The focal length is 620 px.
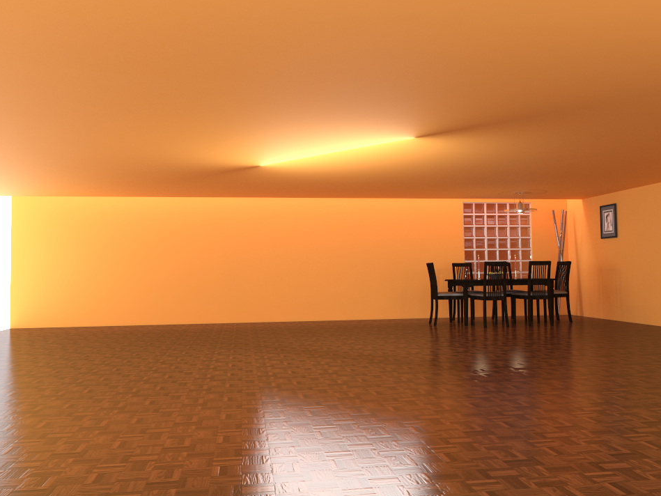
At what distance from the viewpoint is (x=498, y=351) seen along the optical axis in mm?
5288

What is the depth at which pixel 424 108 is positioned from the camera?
12.6ft

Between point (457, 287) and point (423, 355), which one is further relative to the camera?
point (457, 287)

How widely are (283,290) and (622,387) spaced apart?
5.69 meters

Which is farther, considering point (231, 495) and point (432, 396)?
point (432, 396)

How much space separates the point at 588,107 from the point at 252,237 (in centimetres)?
564

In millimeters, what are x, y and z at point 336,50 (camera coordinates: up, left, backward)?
(906, -29, -2825)

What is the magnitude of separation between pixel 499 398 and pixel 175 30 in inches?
97.0

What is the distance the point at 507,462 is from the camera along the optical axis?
2252 mm

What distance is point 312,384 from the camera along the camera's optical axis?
12.6 feet

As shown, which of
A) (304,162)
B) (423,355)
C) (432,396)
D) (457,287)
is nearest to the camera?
(432,396)

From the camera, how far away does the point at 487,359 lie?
4.84 metres

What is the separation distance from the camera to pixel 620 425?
2741 mm

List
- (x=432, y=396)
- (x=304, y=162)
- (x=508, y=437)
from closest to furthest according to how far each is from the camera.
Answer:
(x=508, y=437) → (x=432, y=396) → (x=304, y=162)

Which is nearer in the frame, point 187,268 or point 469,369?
point 469,369

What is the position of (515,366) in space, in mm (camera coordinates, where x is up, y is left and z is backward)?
(-855, -1335, -4445)

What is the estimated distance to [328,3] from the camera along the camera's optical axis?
2.32 metres

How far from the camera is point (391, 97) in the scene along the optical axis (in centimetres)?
360

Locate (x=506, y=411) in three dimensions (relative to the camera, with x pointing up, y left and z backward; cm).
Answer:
(-81, -87, -306)

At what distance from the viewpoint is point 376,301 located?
8.96 metres

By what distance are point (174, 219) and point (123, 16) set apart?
6.35m

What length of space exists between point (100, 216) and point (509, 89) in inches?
257

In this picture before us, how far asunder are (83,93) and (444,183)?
15.2 feet
